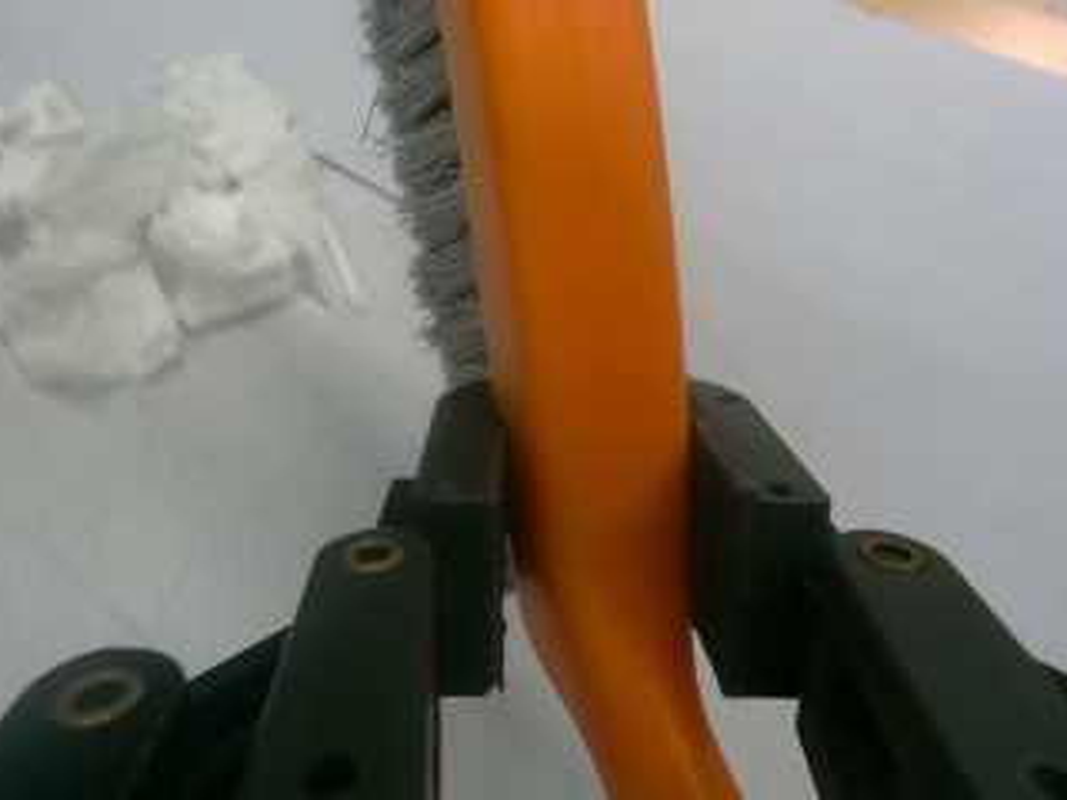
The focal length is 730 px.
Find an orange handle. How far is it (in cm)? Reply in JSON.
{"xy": [551, 58], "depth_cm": 7.7}
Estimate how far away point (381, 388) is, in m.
0.220
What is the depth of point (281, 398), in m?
0.217
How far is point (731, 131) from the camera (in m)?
0.291
